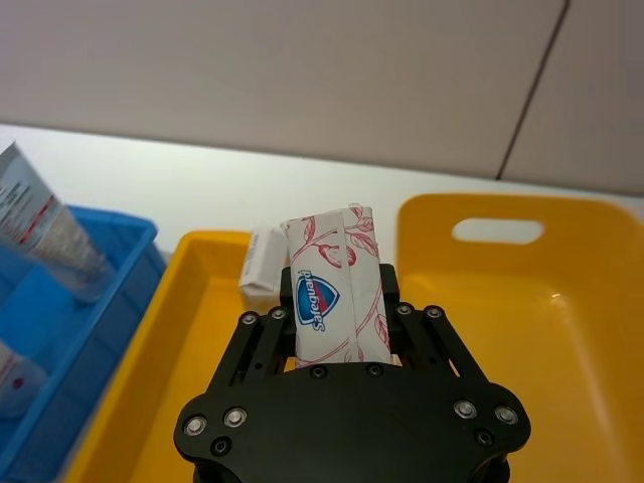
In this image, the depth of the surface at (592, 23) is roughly 365 mm.
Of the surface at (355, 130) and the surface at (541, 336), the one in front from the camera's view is the surface at (541, 336).
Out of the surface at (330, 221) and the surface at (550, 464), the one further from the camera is the surface at (550, 464).
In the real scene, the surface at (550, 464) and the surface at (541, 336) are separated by 115 mm, point to point.
